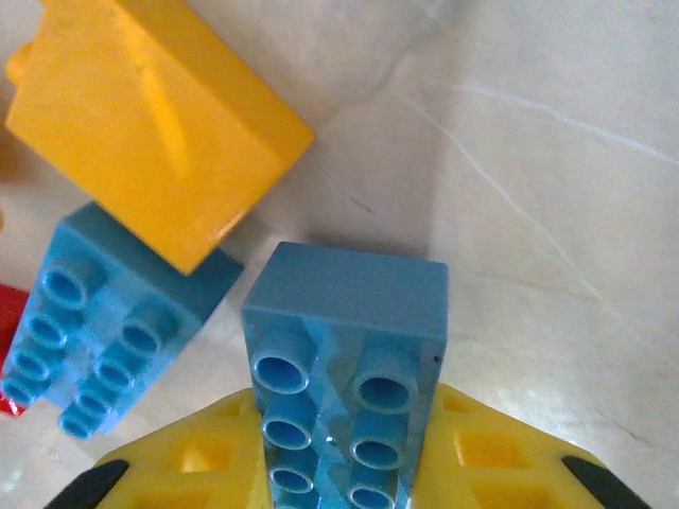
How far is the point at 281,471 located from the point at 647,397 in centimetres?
7.8

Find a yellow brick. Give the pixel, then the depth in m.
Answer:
[149,127], 0.062 m

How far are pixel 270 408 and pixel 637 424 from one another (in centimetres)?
8.1

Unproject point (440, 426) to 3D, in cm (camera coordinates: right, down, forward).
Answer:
(1.8, 3.0, 7.2)

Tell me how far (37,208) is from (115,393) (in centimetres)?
4.8

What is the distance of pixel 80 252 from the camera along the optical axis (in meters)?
0.074

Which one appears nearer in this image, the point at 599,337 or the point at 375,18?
the point at 375,18

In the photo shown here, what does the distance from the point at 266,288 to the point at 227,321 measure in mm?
41

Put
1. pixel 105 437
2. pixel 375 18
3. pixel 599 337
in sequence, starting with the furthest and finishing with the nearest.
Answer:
1. pixel 105 437
2. pixel 599 337
3. pixel 375 18

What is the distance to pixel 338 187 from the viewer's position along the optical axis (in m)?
0.077

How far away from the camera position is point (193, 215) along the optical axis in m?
0.069

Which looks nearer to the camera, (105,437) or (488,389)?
(488,389)

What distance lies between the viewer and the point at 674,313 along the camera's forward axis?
2.96 inches

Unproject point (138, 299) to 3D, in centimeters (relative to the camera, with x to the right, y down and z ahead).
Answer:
(-3.7, 0.8, 7.7)

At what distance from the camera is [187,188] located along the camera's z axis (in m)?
0.066

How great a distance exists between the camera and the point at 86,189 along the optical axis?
71mm

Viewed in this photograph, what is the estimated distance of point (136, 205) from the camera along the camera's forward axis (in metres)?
0.070

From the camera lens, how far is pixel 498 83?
6.2 centimetres

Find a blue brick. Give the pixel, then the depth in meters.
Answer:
[345, 349], 0.065 meters
